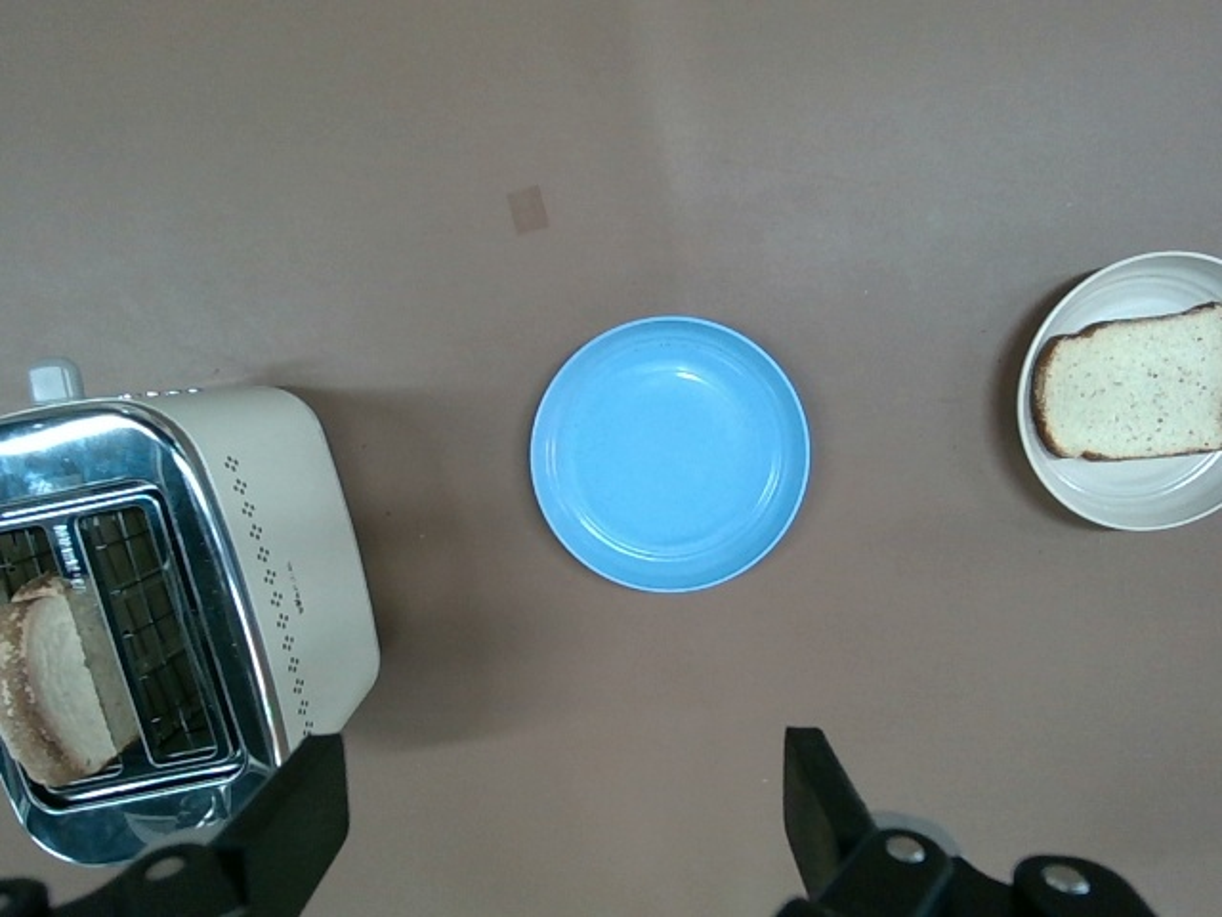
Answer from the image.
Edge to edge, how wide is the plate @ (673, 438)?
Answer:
My estimate is 200 millimeters.
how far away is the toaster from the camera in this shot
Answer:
Estimated at 370 millimeters.
